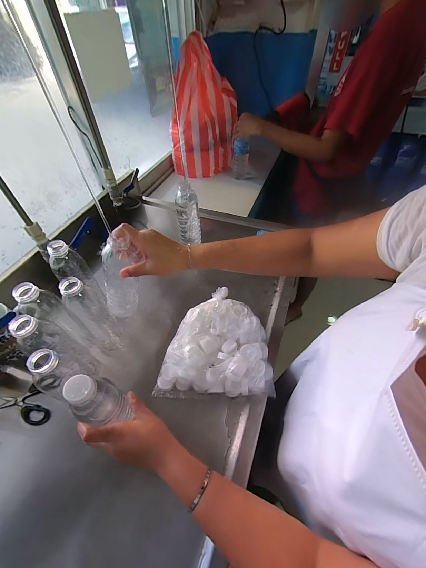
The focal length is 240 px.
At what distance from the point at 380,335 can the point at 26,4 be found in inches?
35.29

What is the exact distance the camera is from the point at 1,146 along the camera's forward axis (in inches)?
21.97

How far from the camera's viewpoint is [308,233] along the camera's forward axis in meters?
0.41

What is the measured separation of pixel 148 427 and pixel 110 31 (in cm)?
98.4

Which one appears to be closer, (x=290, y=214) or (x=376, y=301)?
(x=376, y=301)

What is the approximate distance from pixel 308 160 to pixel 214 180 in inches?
15.40

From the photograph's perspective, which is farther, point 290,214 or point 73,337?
point 290,214

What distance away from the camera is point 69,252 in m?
0.47

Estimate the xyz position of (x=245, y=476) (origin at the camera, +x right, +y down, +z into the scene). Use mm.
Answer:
(53, 315, 385)

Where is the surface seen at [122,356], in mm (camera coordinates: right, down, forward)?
(-198, 162, 530)

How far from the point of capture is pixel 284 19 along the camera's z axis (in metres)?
1.04

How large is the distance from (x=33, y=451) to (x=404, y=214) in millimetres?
651

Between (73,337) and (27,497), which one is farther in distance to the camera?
(73,337)

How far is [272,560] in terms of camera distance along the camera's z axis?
0.798 ft

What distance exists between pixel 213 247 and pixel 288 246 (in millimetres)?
126

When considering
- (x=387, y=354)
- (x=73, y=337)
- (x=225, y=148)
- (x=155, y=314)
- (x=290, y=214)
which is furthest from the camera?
(x=290, y=214)

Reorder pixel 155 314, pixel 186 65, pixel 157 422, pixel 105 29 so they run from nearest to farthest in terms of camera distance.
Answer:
pixel 157 422, pixel 155 314, pixel 105 29, pixel 186 65

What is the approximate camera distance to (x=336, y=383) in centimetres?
26.4

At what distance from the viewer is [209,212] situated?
33.08 inches

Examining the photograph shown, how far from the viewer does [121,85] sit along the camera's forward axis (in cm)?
80.4

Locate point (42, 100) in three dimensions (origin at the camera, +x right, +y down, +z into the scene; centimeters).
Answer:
(-41.5, -44.7, 60.9)

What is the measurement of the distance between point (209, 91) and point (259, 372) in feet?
3.28

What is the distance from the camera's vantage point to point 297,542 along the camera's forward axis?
25.4cm
